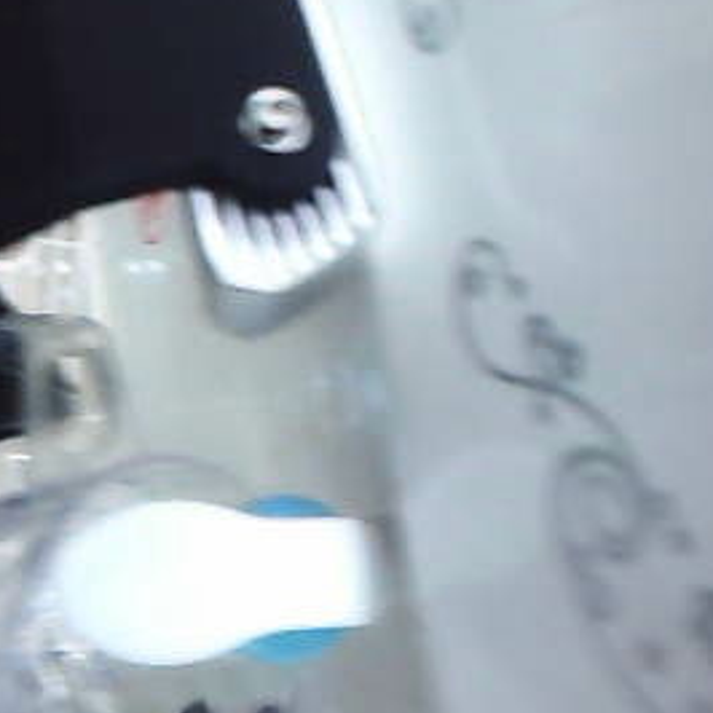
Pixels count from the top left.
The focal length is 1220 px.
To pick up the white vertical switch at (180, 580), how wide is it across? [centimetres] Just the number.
2.0

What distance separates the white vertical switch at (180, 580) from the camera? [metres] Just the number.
0.158

